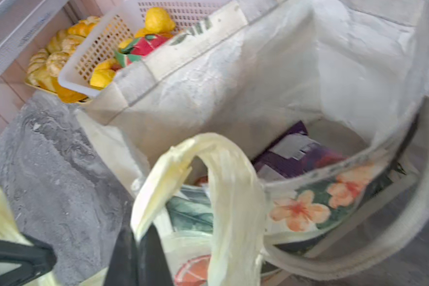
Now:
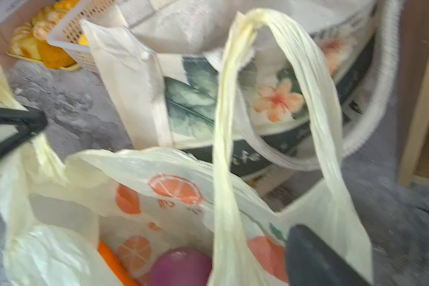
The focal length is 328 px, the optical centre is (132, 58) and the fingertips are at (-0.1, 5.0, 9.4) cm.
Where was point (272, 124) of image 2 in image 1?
[292, 233]
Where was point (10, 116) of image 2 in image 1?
[12, 255]
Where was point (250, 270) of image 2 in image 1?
out of view
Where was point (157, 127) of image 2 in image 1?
[161, 236]
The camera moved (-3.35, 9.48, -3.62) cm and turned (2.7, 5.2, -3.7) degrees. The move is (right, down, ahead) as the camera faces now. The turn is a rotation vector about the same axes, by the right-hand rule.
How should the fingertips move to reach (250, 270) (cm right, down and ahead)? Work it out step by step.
In image 1: out of view, so can't triangulate
Estimated depth ~ 15.5 cm
Right of the camera ~ 5.6 cm
Down from the camera ~ 9.4 cm
Offset = (right, down, depth) - fingertips = (5.6, 9.4, 15.5) - (-0.1, 5.0, 9.4) = (5.7, 4.4, 6.1) cm
Would closing now pinch that exact spot? no
